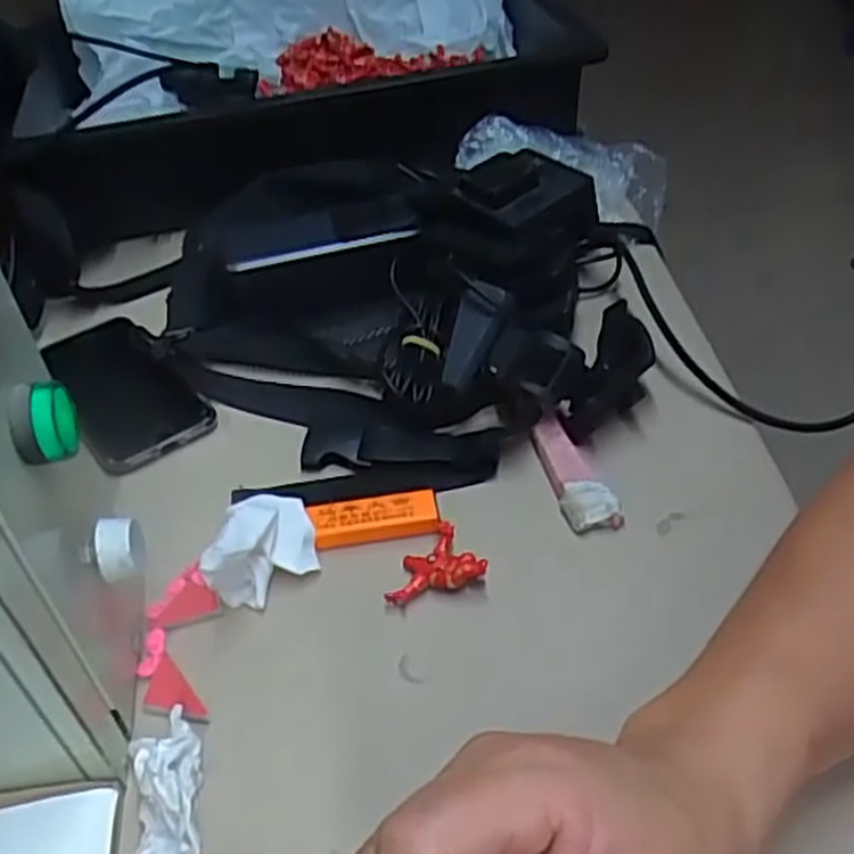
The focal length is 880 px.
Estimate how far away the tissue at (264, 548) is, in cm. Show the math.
Opposite edges: (199, 561), (319, 561)
True size across the view ≈ 5.8 cm
Size in the image = 319 − 199 = 120 px
Distance from the camera = focal length × true size / size in the image = 880 × 5.8 / 120 = 42.5 cm
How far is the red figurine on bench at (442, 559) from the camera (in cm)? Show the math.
Opposite edges: (385, 600), (454, 532)
True size across the view ≈ 4.7 cm
Size in the image = √((454 − 385)² + (600 − 532)²) = 97 px
Distance from the camera = focal length × true size / size in the image = 880 × 4.7 / 97 = 42.6 cm
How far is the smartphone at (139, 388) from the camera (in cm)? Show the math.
Opposite edges: (98, 325), (163, 455)
True size across the view ≈ 9.0 cm
Size in the image = √((163 − 98)² + (455 − 325)²) = 145 px
Distance from the camera = focal length × true size / size in the image = 880 × 9.0 / 145 = 54.6 cm
